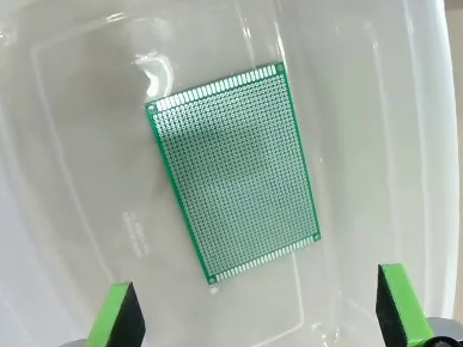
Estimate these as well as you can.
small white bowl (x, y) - small white bowl not found
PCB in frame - yes
